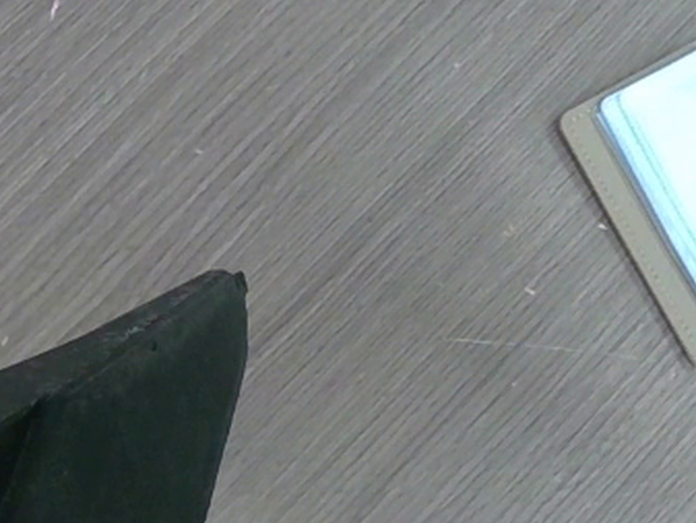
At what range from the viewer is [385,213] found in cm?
32.3

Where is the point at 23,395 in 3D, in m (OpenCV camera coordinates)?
(-0.031, 0.013, 0.098)

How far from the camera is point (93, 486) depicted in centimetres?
10.4

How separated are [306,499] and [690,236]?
16.2 cm

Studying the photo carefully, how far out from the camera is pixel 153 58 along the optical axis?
0.335m

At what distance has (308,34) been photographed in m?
0.327

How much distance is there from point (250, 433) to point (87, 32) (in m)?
0.155

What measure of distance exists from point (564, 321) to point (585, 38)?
10.3 centimetres

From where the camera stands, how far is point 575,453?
0.313 m

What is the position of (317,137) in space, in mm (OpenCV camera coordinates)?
(-10, -45, 326)

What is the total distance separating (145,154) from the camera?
335 millimetres

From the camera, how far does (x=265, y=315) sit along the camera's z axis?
32.8cm

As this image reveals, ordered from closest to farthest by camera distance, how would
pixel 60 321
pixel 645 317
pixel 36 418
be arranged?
1. pixel 36 418
2. pixel 645 317
3. pixel 60 321

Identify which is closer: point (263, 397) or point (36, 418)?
point (36, 418)

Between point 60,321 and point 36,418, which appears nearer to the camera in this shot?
point 36,418

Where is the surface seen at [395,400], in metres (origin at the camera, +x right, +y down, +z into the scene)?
(0.018, 0.048, 0.322)

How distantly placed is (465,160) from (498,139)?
0.56 inches

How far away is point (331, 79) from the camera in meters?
0.326

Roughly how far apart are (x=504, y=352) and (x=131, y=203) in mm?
142

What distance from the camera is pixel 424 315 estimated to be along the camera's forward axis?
320mm

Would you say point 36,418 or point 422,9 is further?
point 422,9

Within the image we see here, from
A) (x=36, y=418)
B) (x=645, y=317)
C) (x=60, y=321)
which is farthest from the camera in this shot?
(x=60, y=321)

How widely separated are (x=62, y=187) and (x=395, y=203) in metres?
0.117
